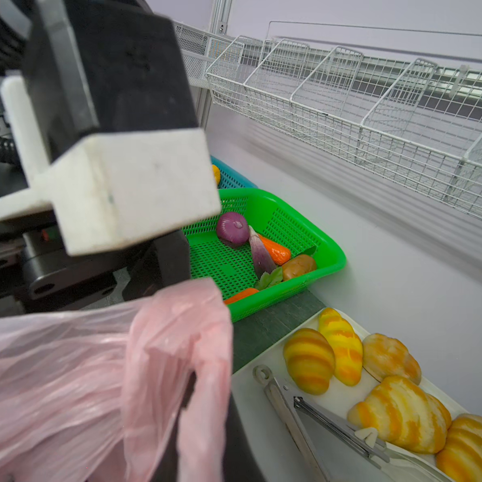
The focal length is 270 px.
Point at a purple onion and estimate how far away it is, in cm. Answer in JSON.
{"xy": [231, 223], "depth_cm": 57.1}
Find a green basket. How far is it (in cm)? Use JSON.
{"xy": [221, 262], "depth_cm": 54.7}
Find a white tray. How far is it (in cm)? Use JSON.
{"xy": [277, 455], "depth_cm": 29.5}
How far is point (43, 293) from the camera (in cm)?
11.0
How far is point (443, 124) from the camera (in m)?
0.395
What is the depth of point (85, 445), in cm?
8.4
